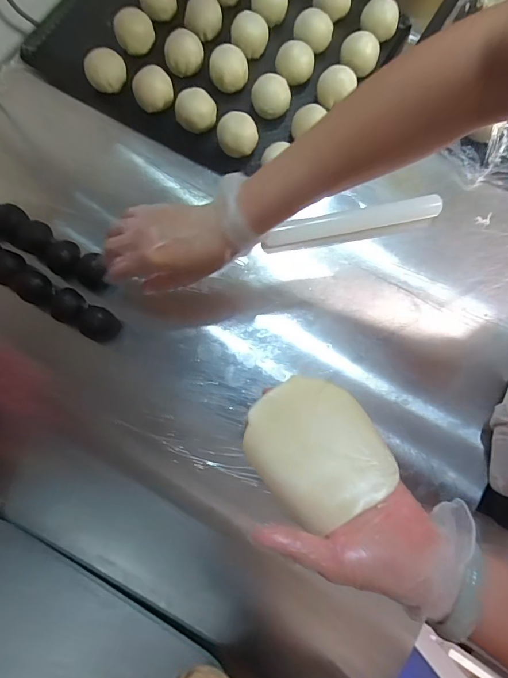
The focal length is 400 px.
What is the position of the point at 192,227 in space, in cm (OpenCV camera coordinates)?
(-5.3, -9.7, 34.5)

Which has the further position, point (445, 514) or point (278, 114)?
point (278, 114)

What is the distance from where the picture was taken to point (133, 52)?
56.1 cm

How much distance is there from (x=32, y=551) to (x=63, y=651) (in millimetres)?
137

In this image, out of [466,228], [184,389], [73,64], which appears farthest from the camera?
[73,64]

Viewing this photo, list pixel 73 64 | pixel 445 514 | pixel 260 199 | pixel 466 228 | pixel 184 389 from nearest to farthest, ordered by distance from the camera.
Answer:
pixel 445 514 → pixel 260 199 → pixel 184 389 → pixel 466 228 → pixel 73 64

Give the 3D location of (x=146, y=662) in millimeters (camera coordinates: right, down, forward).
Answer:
(-86, 259, 319)

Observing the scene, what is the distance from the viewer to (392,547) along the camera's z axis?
25.7cm

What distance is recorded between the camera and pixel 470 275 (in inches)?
19.35

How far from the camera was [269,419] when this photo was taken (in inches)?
11.52

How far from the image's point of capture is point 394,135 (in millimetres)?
282

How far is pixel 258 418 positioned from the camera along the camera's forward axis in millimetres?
292

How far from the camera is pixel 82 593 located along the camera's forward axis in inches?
14.50

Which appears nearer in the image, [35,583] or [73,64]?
[35,583]

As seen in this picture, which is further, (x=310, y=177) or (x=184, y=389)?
(x=184, y=389)

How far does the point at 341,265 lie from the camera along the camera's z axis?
0.496 metres

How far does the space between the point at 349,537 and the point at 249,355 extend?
239 mm

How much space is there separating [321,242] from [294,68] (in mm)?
244

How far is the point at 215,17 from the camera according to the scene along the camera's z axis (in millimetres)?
547

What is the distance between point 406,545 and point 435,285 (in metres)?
0.330

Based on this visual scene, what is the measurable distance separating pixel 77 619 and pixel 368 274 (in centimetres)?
45.0

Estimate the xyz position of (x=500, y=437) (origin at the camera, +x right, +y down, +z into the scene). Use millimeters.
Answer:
(249, 99, 401)

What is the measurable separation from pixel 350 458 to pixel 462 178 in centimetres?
43.7
